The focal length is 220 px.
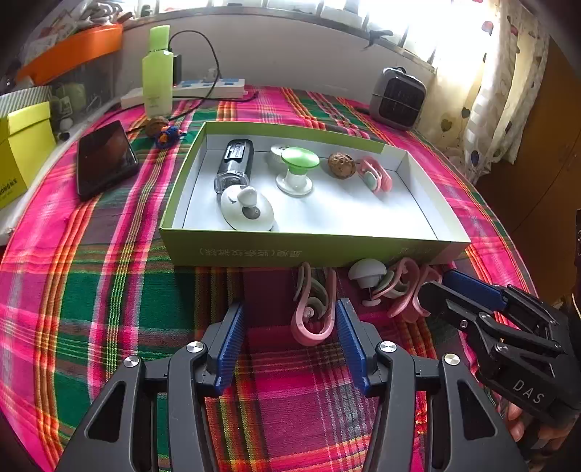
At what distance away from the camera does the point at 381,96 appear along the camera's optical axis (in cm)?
35.5

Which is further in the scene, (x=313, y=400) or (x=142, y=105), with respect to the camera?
(x=142, y=105)

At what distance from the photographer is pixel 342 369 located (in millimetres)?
114

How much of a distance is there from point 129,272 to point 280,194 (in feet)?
0.447

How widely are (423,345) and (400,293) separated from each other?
0.152 feet

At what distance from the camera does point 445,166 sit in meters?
0.356

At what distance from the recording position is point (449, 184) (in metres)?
0.302

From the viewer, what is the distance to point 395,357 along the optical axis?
0.226ft

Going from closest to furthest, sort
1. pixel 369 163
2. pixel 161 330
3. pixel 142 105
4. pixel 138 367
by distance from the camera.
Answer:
pixel 138 367 → pixel 161 330 → pixel 369 163 → pixel 142 105

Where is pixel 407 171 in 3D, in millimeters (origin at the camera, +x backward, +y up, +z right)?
(-241, 94, 146)

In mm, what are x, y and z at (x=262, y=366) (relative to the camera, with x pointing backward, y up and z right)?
(-109, -65, -15)

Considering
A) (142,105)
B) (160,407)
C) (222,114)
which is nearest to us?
(160,407)

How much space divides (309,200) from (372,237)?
0.079 m

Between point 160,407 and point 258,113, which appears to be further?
point 258,113

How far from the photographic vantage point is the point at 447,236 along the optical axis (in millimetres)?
183

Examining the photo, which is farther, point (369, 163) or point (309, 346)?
point (369, 163)

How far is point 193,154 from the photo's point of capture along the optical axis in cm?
16.3

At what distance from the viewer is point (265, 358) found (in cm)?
11.2

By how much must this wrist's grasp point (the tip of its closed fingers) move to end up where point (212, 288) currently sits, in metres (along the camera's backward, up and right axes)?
(0.000, 0.009, -0.048)

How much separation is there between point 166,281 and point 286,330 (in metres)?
0.081

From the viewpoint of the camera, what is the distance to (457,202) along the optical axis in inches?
10.61

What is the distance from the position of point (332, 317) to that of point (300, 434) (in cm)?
7.3

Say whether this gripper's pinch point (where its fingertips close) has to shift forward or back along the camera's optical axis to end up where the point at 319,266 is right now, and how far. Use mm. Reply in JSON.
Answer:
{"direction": "forward", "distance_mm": 19}

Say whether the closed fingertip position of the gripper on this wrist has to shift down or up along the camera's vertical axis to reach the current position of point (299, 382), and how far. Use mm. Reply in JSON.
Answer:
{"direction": "down", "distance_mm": 40}

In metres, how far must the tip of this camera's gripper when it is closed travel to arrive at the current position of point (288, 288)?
0.013

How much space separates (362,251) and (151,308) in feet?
0.452

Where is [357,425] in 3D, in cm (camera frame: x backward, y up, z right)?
(-9.4, -10.3, 3.9)
